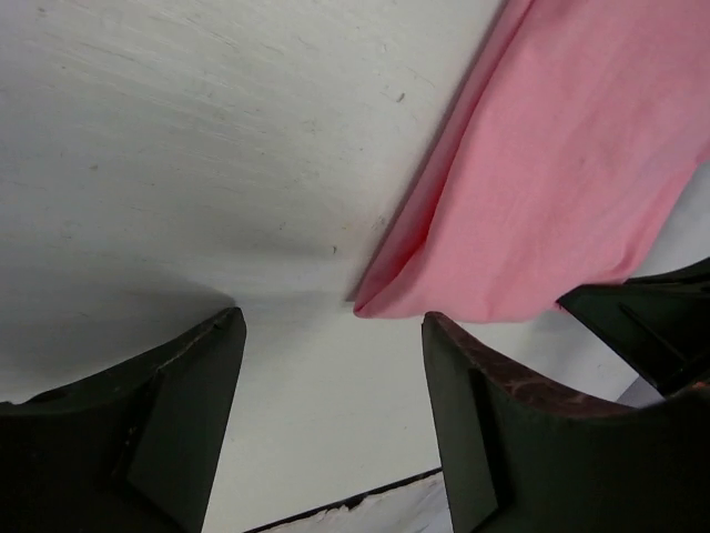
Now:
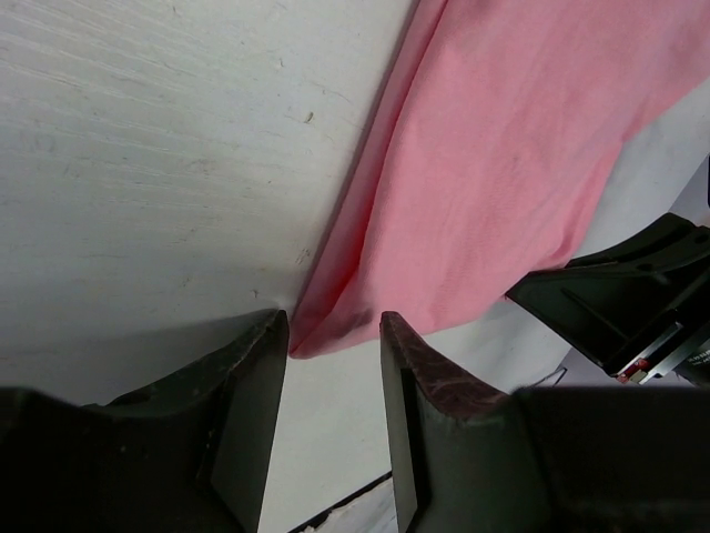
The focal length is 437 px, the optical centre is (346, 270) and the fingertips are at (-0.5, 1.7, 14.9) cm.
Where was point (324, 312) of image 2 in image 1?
[389, 278]
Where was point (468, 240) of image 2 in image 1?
[529, 235]
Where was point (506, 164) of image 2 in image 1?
[572, 165]
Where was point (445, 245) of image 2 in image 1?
[506, 234]
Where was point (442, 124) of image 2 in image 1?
[515, 116]
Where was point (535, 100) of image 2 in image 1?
[605, 105]
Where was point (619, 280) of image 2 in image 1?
[681, 300]
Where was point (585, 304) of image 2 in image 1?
[642, 322]
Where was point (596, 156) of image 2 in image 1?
[666, 172]
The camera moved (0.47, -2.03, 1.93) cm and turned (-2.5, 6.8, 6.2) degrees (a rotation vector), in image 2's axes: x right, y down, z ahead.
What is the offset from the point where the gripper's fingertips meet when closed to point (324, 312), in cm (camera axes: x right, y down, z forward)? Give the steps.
In image 1: (389, 278)
Lens distortion: small
Corrected for the turn = (389, 278) rotated by (2.5, -6.8, -6.2) degrees = (337, 257)
Shift in y = 257 - 312 = -55 px
Pixels from centre = 257 - 270 = -13 px
Depth = (focal length × move down - pixels from centre × move ahead) / shift = (437 × (-2.03) - (-13) × 1.93) / (-55) = (-887.11 - (-25.09)) / (-55) = -862.02 / (-55) = 15.7 cm
Right of the camera = (x - centre x) × depth / focal length = (324 - 346) × 15.7 / 437 = -0.8 cm
Down from the camera = (y - centre y) × depth / focal length = (312 - 270) × 15.7 / 437 = 1.5 cm
From the fingertips = (right, down, depth) - fingertips = (-0.8, 1.5, 15.7) - (-0.5, 1.7, 14.9) = (-0.3, -0.2, 0.8) cm
Between the fingers? maybe
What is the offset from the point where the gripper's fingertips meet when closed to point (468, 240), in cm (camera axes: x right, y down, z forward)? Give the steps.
In image 1: (529, 235)
Lens distortion: small
Corrected for the turn = (529, 235) rotated by (2.5, -6.8, -6.2) degrees = (466, 201)
Shift in y = 201 - 240 = -39 px
Pixels from centre = 201 - 270 = -69 px
Depth = (focal length × move down - pixels from centre × move ahead) / shift = (437 × (-2.03) - (-69) × 1.93) / (-39) = (-887.11 - (-133.17)) / (-39) = -753.94 / (-39) = 19.3 cm
Right of the camera = (x - centre x) × depth / focal length = (468 - 346) × 19.3 / 437 = 5.4 cm
Down from the camera = (y - centre y) × depth / focal length = (240 - 270) × 19.3 / 437 = -1.3 cm
From the fingertips = (right, down, depth) - fingertips = (5.4, -1.3, 19.3) - (-0.5, 1.7, 14.9) = (5.9, -3.0, 4.4) cm
Between the fingers? no
